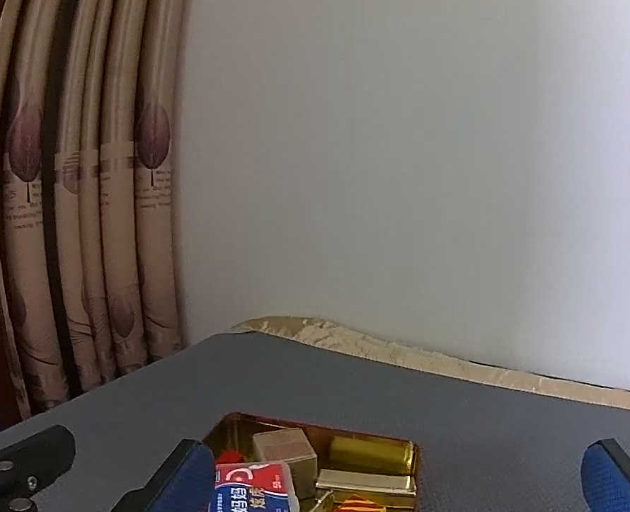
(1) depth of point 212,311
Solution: around 906 millimetres
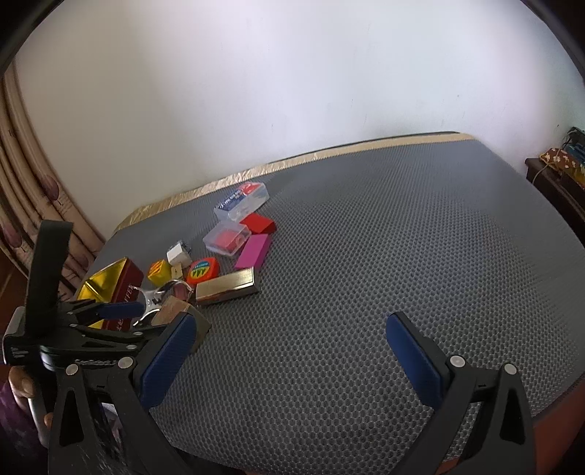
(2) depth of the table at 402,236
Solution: around 233 millimetres
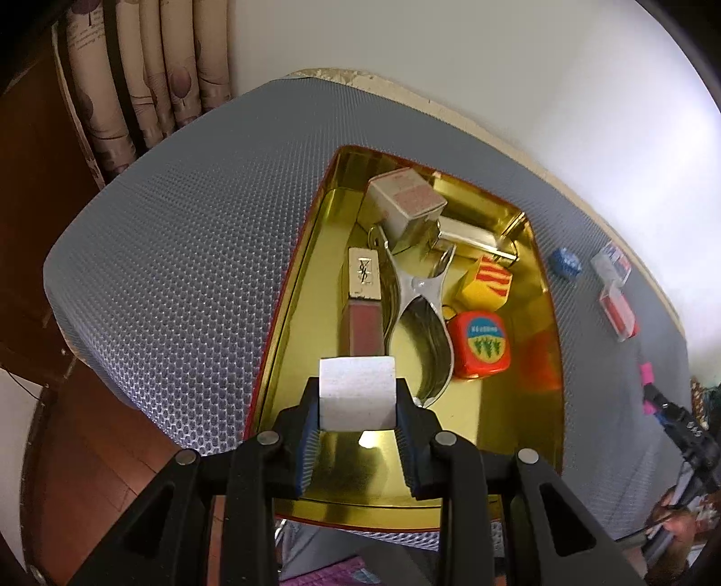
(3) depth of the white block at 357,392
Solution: around 105 millimetres
